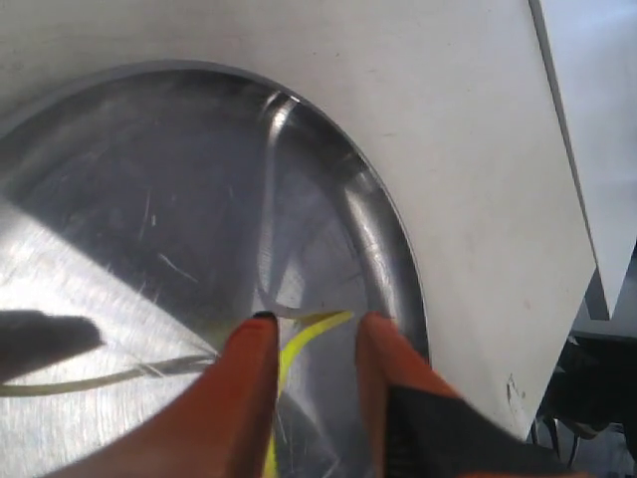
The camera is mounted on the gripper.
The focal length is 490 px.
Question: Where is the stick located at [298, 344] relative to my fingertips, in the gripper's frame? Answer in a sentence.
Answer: The TCP reaches the stick located at [298, 344] after a tool-frame translation of 0.4 inches to the left, 2.6 inches down and 3.8 inches forward.

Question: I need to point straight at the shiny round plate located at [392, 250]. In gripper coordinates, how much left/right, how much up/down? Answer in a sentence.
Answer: Move 1.7 inches to the right and 1.8 inches down.

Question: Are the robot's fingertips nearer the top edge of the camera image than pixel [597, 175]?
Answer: No.

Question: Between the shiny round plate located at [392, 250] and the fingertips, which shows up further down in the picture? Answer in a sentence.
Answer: The fingertips are further down in the picture.

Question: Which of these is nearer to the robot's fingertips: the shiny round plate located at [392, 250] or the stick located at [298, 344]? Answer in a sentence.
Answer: The answer is the stick.

